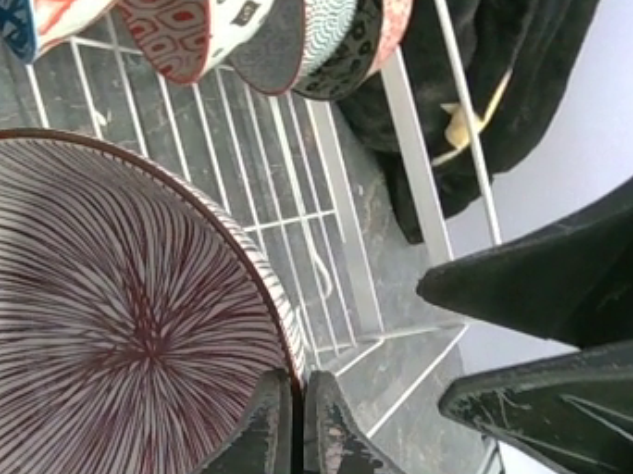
Prompt: Give the range difference of point [389, 350] relative to point [178, 147]. (in millimetres) Digits only.
Response: 225

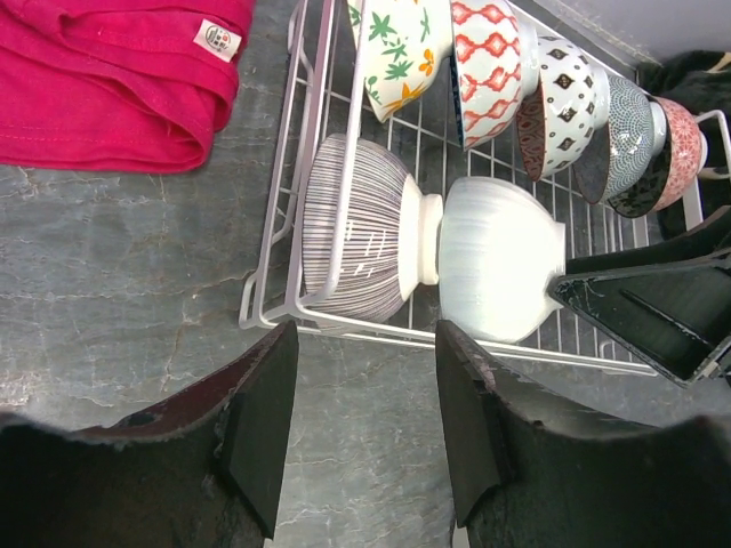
Prompt: Give the range difference of point [438, 180] relative to point [501, 308]. (in millimetres) Digits only.
Response: 158

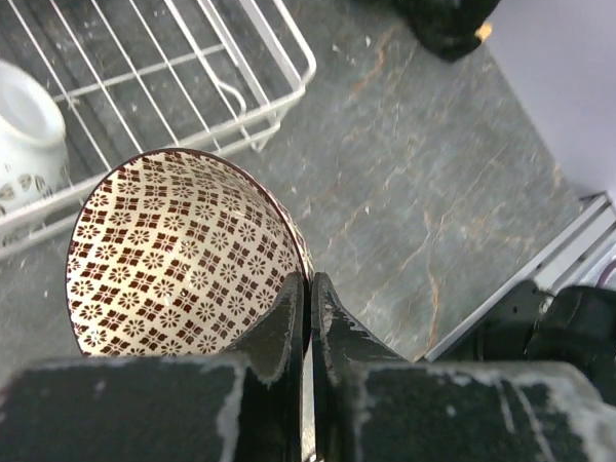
Prompt: Give the range difference of point [569, 86] relative to point [477, 338]. (in millimetres) Digits only.
Response: 115

